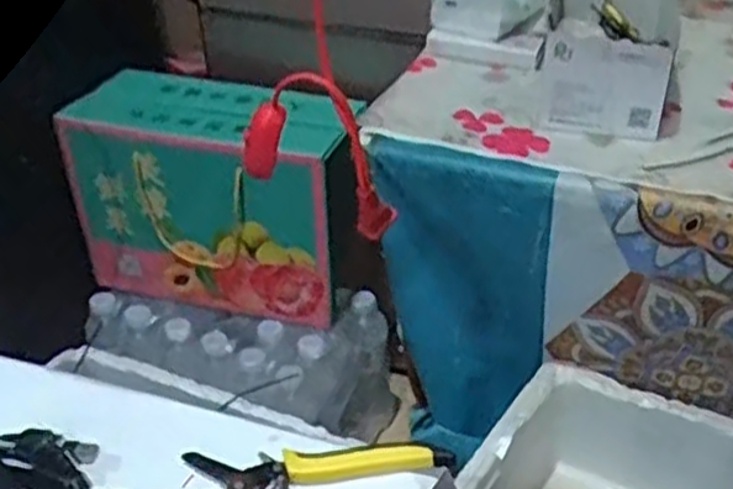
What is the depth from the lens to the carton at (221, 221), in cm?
110.4
